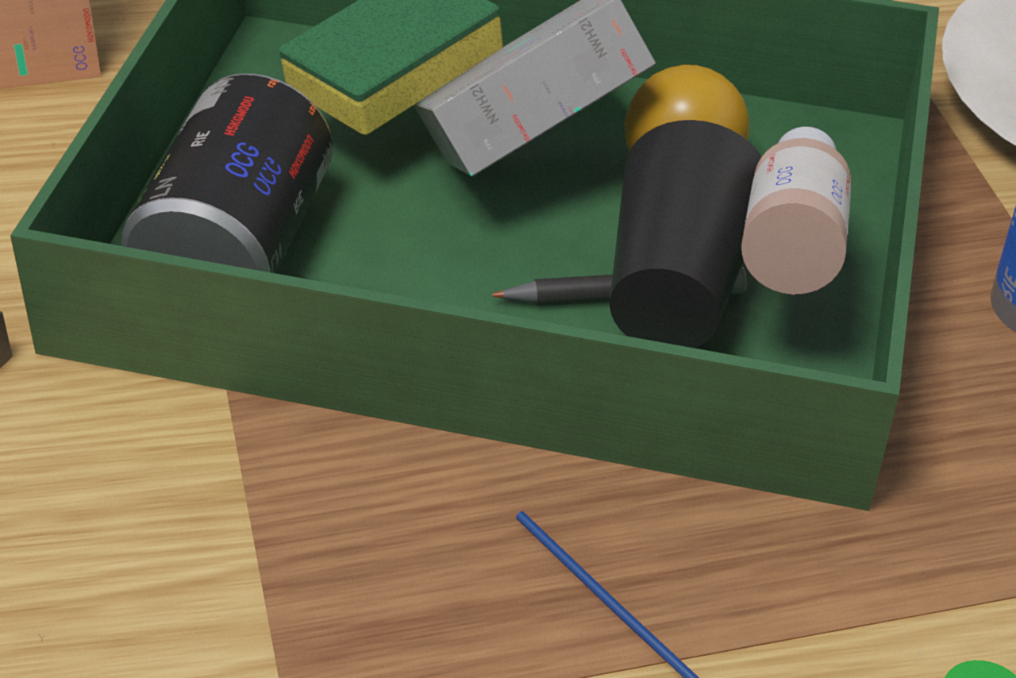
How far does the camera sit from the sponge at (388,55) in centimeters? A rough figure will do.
93
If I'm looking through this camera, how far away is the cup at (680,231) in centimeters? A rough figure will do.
84
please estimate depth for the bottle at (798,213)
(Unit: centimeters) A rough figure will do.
81
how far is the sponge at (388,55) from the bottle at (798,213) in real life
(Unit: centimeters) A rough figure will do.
24
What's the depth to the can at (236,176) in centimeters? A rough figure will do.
86
